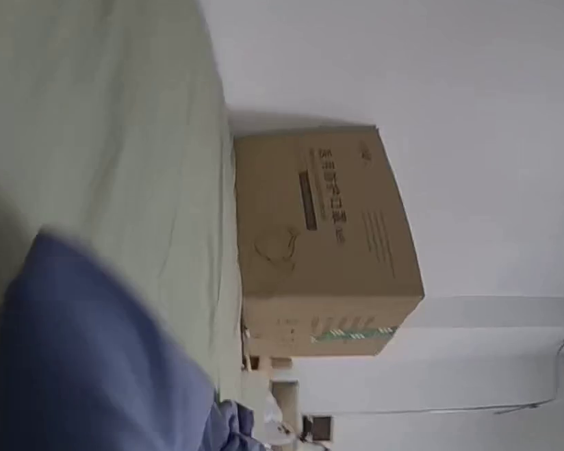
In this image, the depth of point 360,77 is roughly 116 cm.
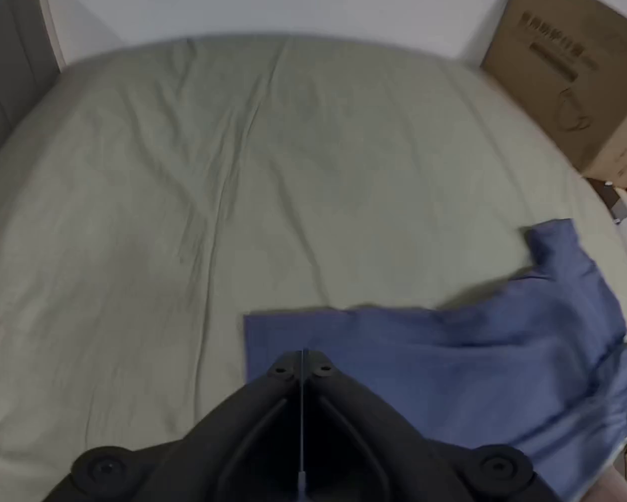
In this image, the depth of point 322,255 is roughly 30 cm.
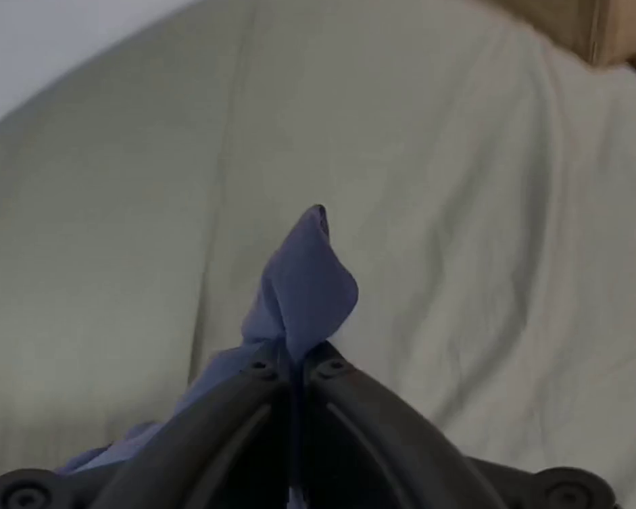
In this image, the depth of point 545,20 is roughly 32 cm.
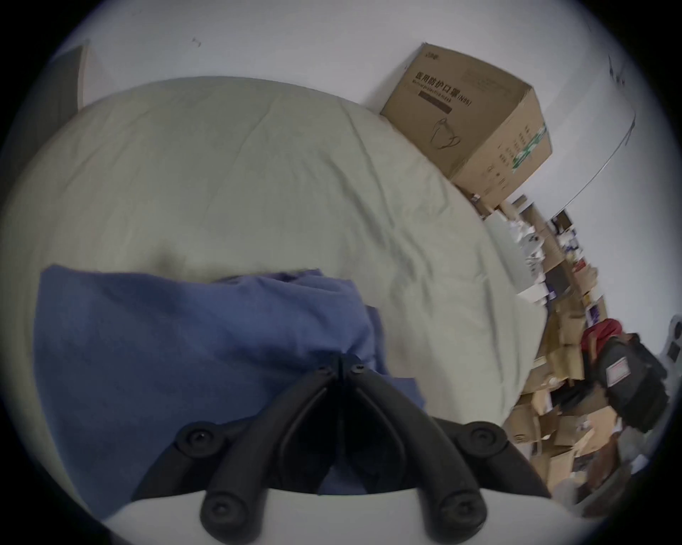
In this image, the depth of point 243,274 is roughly 14 cm.
